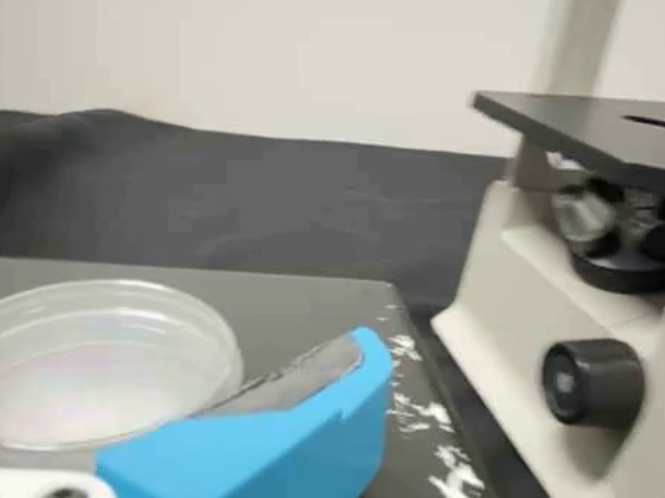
When the point at [419, 31] and the point at [345, 236] are compared by distance to the camera, the closer is the point at [345, 236].
Measured from the camera, the point at [211, 261] sits behind the point at [600, 386] by 0.27 meters.
The point at [118, 159] appears at a camera distance of 0.82 meters.
Along the camera's viewing axis, the point at [398, 476] is 0.18 meters out.
The camera is separated from the point at [177, 21] by 0.96 meters.
